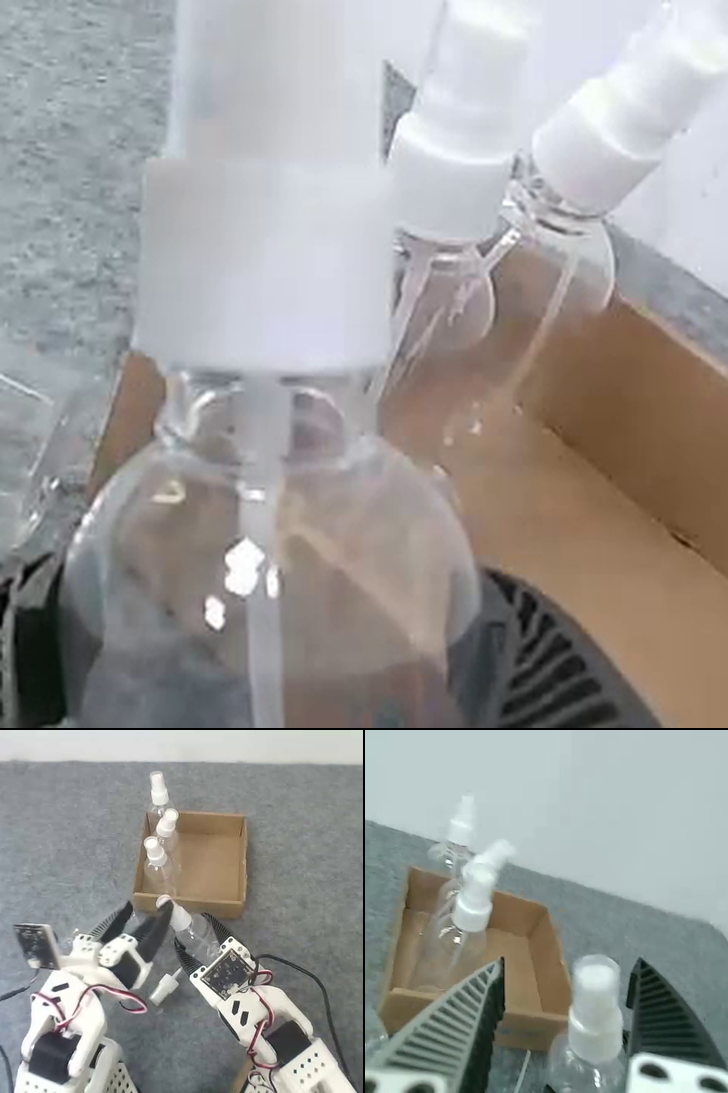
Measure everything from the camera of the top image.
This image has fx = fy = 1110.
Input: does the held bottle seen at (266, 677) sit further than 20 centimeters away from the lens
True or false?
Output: false
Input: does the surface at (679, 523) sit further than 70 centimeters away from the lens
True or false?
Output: false
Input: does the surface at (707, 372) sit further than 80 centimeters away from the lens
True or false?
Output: false
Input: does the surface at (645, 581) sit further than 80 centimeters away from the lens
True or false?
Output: false
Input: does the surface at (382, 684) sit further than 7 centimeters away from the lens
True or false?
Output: true
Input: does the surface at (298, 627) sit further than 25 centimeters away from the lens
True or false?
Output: false
